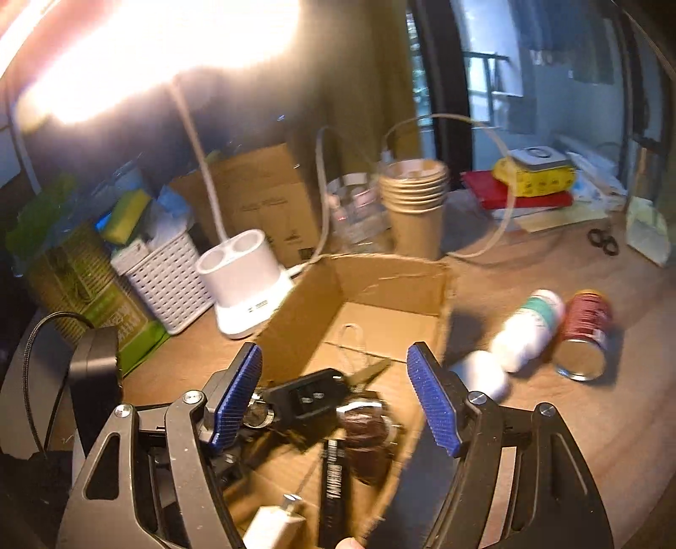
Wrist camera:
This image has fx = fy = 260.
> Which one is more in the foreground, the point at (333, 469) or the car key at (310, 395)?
point at (333, 469)
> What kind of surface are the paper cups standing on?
They are standing on a brown, wood-look tabletop.
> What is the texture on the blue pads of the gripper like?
The blue pads have a ridged, bumpy texture.
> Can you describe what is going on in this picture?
A gripper with two dark jaws is held over an open cardboard box containing small items, including a watch and some dark objects. Around the box are a lit lamp, a stack of paper cups, a white basket, a red can and a white bottle. There are scissors and some papers further back, near a window.
